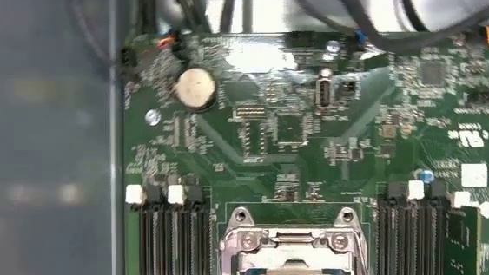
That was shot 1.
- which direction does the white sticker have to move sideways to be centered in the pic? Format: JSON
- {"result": "left"}
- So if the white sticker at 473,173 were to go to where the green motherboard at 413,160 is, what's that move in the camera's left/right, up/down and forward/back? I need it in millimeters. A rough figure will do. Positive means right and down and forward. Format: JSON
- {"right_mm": -32, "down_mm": -7, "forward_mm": 1}
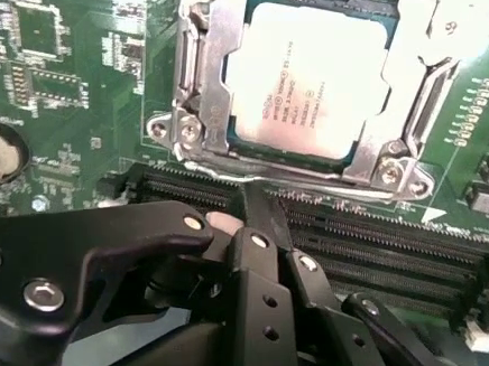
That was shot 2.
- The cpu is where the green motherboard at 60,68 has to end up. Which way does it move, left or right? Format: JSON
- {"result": "right"}
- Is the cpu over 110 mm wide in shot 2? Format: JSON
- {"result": false}
